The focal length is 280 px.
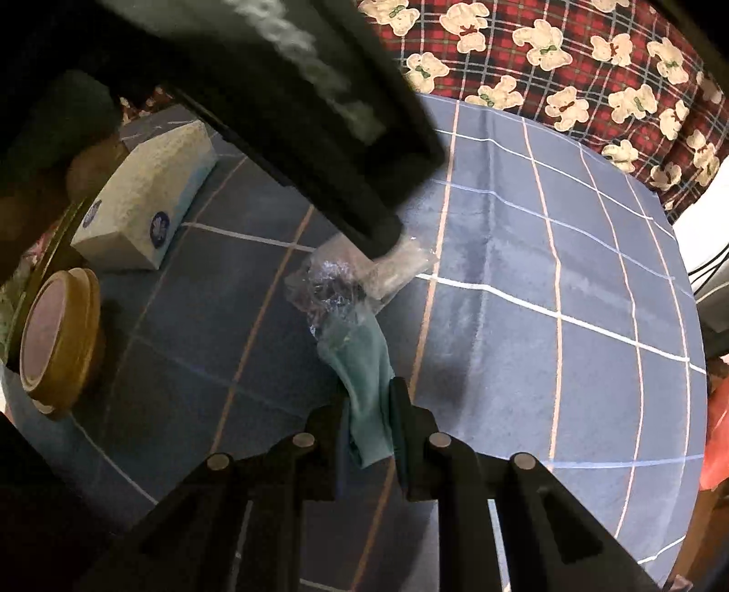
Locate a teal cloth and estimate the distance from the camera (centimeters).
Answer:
[365, 364], 11.4 centimeters

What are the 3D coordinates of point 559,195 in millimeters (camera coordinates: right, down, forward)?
(182, -112, 203)

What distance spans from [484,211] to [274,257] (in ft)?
0.50

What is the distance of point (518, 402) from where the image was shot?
132mm

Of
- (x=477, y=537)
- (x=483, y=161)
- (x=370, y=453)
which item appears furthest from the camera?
(x=483, y=161)

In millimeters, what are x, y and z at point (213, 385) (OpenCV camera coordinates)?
(-86, 40, 136)

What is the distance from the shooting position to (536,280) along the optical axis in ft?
0.53

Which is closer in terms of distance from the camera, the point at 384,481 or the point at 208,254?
the point at 384,481

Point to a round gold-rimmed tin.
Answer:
(55, 337)

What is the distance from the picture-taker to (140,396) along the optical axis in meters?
0.13

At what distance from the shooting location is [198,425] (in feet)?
0.41

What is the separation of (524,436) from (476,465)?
8.5cm

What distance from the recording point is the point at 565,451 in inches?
4.62

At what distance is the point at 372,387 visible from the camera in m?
0.11

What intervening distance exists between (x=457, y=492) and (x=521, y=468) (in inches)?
0.86

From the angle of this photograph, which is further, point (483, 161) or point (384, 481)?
point (483, 161)

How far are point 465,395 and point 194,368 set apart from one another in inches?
6.00

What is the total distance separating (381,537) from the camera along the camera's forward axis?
0.344 feet

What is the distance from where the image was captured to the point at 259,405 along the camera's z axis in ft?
0.43
